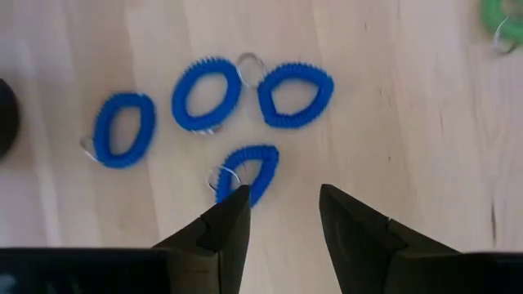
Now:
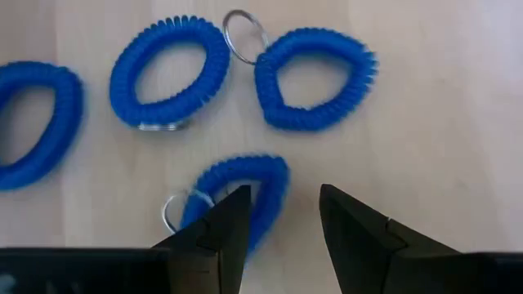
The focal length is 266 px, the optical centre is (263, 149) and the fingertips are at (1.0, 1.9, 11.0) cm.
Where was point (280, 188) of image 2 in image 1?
[273, 165]
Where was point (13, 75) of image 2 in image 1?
[117, 102]
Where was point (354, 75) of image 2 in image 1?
[319, 93]
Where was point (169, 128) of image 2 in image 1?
[209, 132]
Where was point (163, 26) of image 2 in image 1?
[199, 66]
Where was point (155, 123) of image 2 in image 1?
[201, 130]
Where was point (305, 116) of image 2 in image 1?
[289, 120]
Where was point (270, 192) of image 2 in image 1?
[267, 167]
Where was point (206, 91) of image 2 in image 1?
[228, 107]
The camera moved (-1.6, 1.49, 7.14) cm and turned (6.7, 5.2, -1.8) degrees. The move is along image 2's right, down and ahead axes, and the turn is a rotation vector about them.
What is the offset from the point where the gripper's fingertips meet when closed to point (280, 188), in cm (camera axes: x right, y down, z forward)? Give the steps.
In image 1: (273, 165)
Lens distortion: small
With the camera's turn undone = (273, 165) rotated by (-6.7, -5.2, 1.8) degrees = (248, 197)
Parallax in x = 248 - 280 = -32 px
Pixels from centre = 248 - 263 = -15 px
Depth = (focal length * move right - pixels from centre * move ahead) / parallax = (266 * (-1.6) - (-15) * 7.14) / (-32) = (-425.6 - (-107.1)) / (-32) = -318.5 / (-32) = 10.0 cm
Right of the camera = (x - centre x) * depth / focal length = (280 - 263) * 10.0 / 266 = 0.6 cm
Down from the camera = (y - centre y) * depth / focal length = (188 - 149) * 10.0 / 266 = 1.5 cm
Offset = (right, down, depth) - fingertips = (0.6, 1.5, 10.0) - (1.0, 1.9, 11.0) = (-0.4, -0.4, -1.0) cm
Between the fingers? yes
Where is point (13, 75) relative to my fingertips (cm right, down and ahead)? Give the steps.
In image 1: (117, 102)
Lens distortion: small
With the camera's turn undone = (117, 102) rotated by (-6.7, -5.2, 1.8) degrees = (88, 127)
Parallax in x = 88 - 13 = 75 px
Pixels from centre = 88 - 263 = -175 px
Depth = (focal length * move right - pixels from centre * move ahead) / parallax = (266 * (-1.6) - (-175) * 7.14) / 75 = (-425.6 - (-1249.5)) / 75 = 823.9 / 75 = 11.0 cm
Right of the camera ~ -10.5 cm
Down from the camera ~ -3.1 cm
Offset = (right, down, depth) - fingertips = (-10.5, -3.1, 11.0) - (1.0, 1.9, 11.0) = (-11.5, -5.0, 0.0) cm
Between the fingers? no
